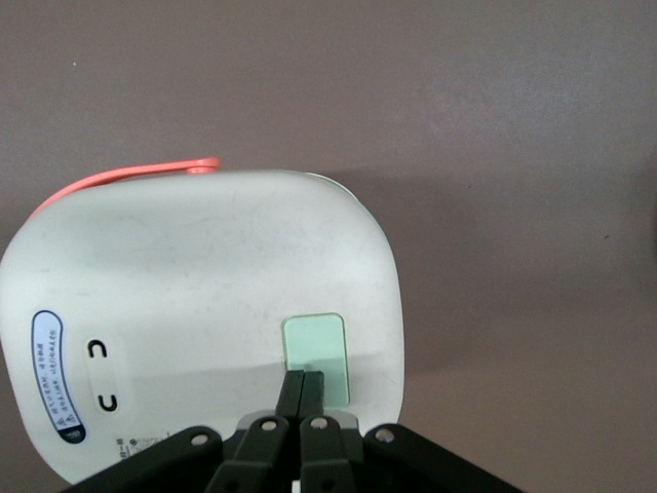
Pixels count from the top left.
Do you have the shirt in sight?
Nope.

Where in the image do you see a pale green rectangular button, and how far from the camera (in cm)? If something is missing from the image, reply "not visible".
(x=317, y=347), 16 centimeters

